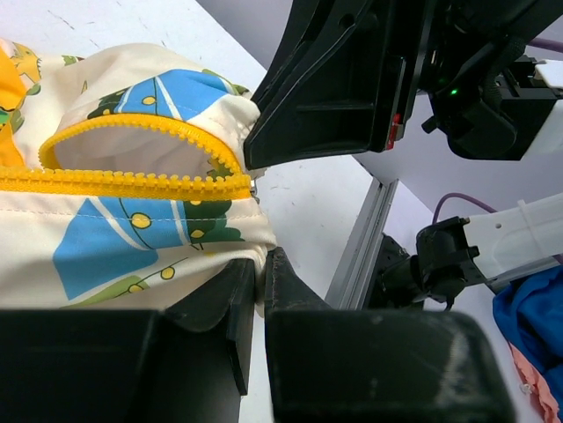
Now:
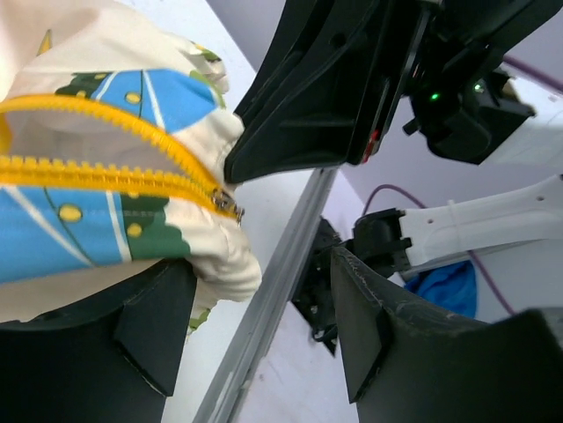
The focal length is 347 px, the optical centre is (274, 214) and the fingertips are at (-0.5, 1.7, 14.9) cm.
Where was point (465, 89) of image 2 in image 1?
[485, 81]
